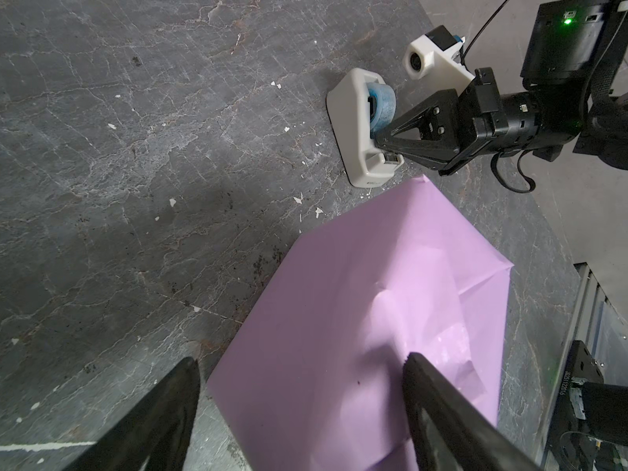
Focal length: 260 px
Prompt: Is the grey-white tape dispenser at pixel column 353, row 138 nearer the camera than the point at column 178, row 307, or is it the reverse?
Response: The point at column 178, row 307.

Prompt: Guess how far the blue tape roll at pixel column 383, row 104 is from the lens.
Response: About 0.274 meters.

Prompt: Distance from camera to the point at column 16, row 68 minus distance to the point at column 40, row 429: what is it?
Response: About 0.031 meters.

Prompt: which one is more distant the point at column 293, row 422 or the point at column 520, row 117
Response: The point at column 520, row 117.

